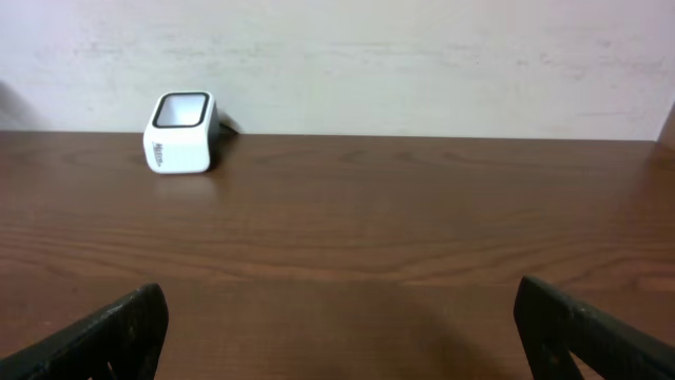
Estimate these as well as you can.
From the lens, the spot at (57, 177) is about 47.2 cm away.
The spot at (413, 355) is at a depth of 25.3 cm.
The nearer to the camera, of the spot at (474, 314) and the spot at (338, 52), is the spot at (474, 314).
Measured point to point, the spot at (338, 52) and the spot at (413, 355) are 43.0 cm apart.
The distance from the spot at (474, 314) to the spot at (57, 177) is 55.0 cm.
